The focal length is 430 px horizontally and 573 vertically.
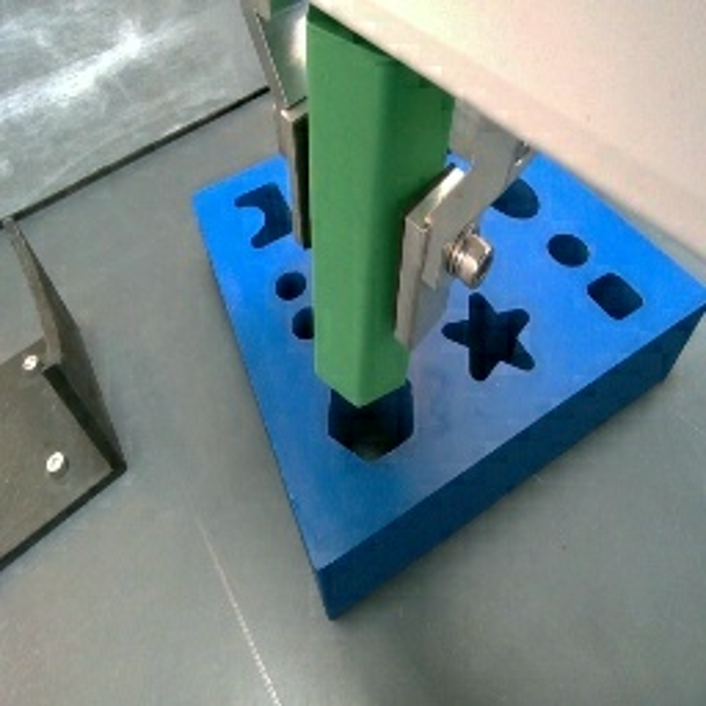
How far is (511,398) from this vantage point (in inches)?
7.86

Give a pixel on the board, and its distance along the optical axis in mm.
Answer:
[415,511], 181 mm

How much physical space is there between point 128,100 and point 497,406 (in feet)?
1.41

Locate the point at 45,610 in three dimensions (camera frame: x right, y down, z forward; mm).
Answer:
(-153, 99, 218)

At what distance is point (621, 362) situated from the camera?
206mm

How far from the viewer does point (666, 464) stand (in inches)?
9.03

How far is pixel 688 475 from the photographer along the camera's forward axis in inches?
8.88

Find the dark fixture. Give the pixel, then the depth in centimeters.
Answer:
(42,415), 27.2 centimeters

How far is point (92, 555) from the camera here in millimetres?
230

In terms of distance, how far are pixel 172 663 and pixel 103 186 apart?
0.35 m

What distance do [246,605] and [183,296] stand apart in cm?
18.7

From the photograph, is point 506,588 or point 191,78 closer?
point 506,588

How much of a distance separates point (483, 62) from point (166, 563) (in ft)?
0.74

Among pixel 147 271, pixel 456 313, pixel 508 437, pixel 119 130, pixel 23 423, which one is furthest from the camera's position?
pixel 119 130

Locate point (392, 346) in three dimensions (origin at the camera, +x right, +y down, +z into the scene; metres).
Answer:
(0.017, -0.002, 0.154)

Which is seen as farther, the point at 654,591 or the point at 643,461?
the point at 643,461

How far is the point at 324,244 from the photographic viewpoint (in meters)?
0.14

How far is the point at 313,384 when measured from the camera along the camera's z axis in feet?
0.70

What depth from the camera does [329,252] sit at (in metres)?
0.14
